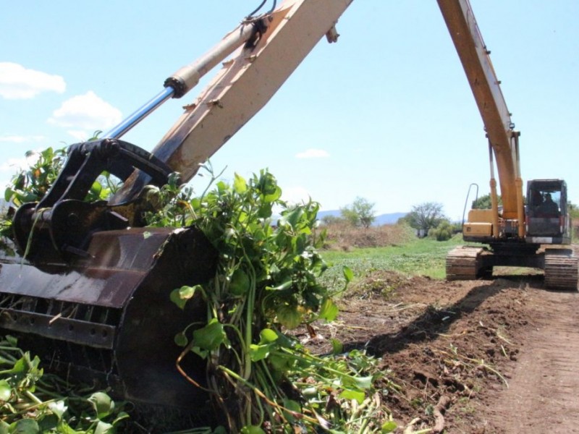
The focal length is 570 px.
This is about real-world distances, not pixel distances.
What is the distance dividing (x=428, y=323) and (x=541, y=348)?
4.17 ft

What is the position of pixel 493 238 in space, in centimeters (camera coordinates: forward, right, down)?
(1263, 454, 47)

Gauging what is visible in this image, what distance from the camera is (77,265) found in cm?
313

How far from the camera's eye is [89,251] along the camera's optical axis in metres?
3.19

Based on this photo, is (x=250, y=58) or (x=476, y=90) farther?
(x=476, y=90)

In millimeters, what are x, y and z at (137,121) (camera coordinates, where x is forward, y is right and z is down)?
(3979, -1065, -670)

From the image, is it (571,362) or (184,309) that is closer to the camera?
(184,309)

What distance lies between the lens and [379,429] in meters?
3.33

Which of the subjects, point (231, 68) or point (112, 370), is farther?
point (231, 68)

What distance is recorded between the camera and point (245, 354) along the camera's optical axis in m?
2.85

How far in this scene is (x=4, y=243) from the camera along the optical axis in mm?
3656

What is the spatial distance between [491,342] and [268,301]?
162 inches

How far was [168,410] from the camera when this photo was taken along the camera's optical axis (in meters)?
2.82

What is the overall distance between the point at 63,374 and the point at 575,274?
10827mm

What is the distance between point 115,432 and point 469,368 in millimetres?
3669

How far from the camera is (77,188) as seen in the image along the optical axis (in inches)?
132

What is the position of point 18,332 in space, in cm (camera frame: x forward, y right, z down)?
(315, -150, 64)

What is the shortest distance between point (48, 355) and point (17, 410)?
1.63ft

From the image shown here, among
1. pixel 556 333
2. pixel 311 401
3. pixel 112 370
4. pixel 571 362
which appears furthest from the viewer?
pixel 556 333

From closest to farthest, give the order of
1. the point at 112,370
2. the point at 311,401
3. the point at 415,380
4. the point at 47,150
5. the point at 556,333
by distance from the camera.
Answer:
1. the point at 112,370
2. the point at 311,401
3. the point at 47,150
4. the point at 415,380
5. the point at 556,333

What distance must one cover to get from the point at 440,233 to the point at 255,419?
54677 millimetres

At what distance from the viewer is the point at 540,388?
5055 millimetres

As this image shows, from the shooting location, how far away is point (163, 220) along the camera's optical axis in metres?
3.37
